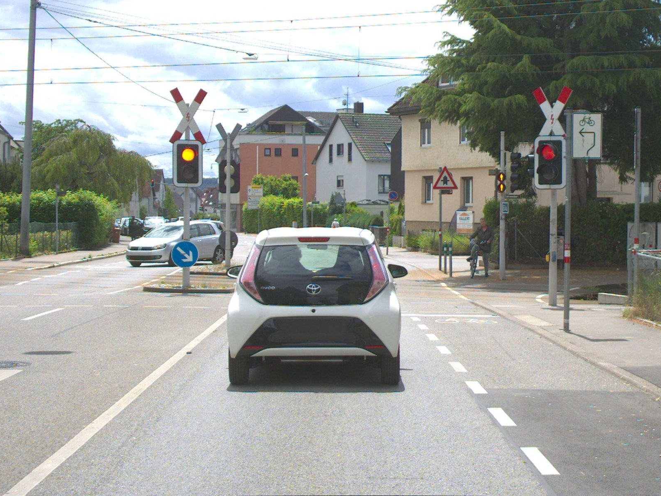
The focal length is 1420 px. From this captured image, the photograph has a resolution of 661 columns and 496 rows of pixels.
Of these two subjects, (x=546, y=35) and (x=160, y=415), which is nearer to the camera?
(x=160, y=415)

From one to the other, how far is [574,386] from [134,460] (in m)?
5.63

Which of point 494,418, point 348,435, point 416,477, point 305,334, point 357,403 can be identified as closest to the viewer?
point 416,477

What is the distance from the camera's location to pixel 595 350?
1720cm

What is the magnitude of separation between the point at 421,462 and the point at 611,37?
3131 cm

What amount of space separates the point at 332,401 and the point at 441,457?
3134 mm

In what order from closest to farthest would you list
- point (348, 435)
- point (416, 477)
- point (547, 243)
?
point (416, 477) → point (348, 435) → point (547, 243)

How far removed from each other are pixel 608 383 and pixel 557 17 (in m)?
31.1

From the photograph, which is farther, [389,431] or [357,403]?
[357,403]

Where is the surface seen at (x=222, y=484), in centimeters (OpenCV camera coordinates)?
(-64, 139, 839)

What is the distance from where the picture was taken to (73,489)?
8.09 metres

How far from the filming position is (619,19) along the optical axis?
124 ft

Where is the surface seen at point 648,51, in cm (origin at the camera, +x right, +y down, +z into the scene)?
(903, -554, 4004)

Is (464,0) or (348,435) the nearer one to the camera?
(348,435)

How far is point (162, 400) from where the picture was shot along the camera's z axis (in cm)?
1208

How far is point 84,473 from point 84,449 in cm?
83

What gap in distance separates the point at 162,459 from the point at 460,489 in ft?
6.77

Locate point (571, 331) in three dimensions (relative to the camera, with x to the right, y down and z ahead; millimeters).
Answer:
(3392, 1169, 19912)

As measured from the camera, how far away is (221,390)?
12863 mm

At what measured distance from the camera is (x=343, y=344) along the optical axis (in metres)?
12.6

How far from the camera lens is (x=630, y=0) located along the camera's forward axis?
37741mm

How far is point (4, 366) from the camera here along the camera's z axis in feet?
48.9

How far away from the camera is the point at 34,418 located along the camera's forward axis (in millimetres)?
10983
